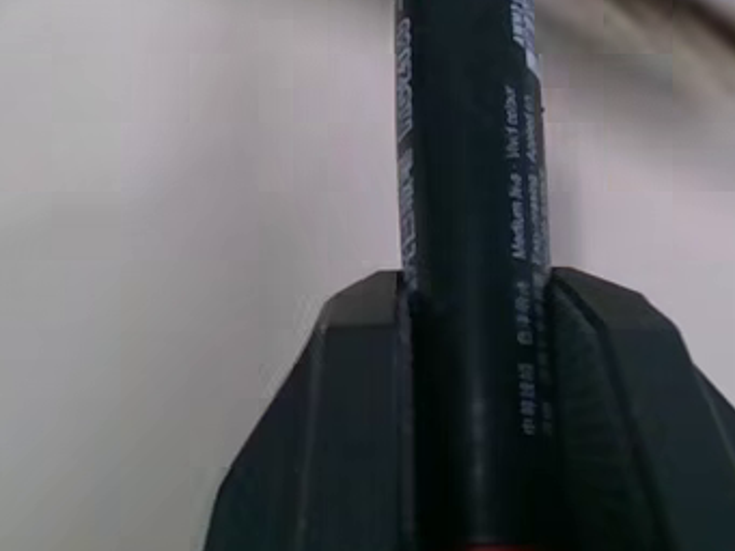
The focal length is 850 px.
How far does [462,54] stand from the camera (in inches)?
3.79

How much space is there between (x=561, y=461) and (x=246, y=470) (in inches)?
1.21

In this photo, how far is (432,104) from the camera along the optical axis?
95 millimetres

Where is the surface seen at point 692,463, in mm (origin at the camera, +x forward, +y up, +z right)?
(63, -14, 24)

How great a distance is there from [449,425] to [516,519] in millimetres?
10

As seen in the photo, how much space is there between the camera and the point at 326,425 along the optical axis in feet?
0.217

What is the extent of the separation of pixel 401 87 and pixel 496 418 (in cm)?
4.2

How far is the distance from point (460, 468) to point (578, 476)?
0.011m

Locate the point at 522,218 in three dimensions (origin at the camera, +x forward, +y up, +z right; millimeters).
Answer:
(90, 6, 16)

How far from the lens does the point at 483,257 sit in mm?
87

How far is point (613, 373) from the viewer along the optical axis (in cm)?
7.0

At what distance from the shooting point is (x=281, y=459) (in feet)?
0.219

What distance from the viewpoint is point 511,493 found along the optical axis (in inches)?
3.04

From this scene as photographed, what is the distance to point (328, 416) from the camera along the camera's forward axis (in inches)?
2.63
